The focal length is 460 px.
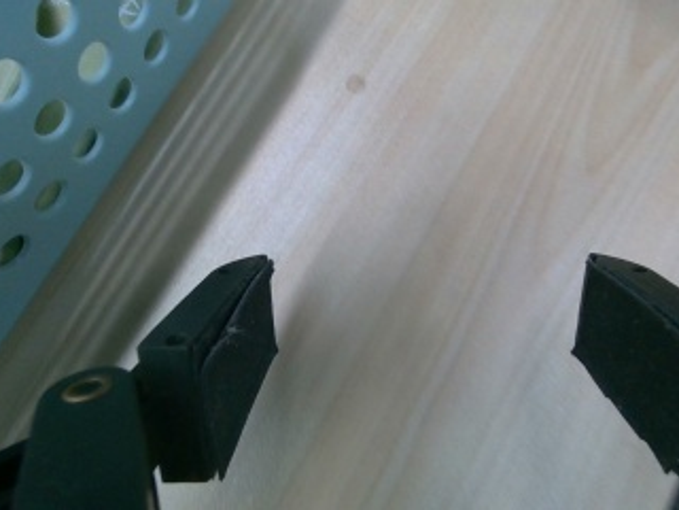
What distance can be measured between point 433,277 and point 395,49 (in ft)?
0.25

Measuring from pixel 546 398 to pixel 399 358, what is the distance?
0.157 ft

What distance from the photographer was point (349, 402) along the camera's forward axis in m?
0.13

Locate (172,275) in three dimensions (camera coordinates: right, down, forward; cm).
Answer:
(-4.7, 0.6, 13.6)

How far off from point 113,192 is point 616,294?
0.13m

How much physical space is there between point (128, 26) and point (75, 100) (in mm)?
21

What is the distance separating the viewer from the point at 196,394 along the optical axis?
68mm

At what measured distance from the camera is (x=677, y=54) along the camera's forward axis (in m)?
0.15

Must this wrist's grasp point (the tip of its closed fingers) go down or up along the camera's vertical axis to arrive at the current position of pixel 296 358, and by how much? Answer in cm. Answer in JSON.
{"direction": "down", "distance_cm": 2.2}

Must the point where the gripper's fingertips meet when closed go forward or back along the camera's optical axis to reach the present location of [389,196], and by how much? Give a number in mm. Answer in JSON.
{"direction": "forward", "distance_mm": 31}

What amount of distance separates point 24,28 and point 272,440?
0.357ft

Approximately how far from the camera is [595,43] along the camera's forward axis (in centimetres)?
15.4

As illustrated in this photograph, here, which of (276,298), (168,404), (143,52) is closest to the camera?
(168,404)

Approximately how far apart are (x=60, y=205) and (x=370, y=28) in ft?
0.34

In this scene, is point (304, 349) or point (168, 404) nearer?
point (168, 404)

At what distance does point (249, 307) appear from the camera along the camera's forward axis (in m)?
0.09

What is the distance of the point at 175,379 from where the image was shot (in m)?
0.07

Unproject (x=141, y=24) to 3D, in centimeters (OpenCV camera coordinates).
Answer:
(-4.5, -5.3, 11.0)

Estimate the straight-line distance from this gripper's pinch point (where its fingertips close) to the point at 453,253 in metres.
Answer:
0.03

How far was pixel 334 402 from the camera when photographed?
5.28 inches

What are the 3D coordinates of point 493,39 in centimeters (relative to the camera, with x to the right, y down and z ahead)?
(5.2, -7.3, 15.2)

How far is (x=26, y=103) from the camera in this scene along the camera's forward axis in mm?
93

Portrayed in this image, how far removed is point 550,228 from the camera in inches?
5.69

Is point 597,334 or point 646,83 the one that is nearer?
point 597,334

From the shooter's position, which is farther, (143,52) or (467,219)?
(467,219)

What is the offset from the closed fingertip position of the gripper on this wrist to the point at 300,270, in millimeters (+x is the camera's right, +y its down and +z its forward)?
(-32, -3, 26)

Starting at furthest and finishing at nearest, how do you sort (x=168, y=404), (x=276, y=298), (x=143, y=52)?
(x=276, y=298)
(x=143, y=52)
(x=168, y=404)
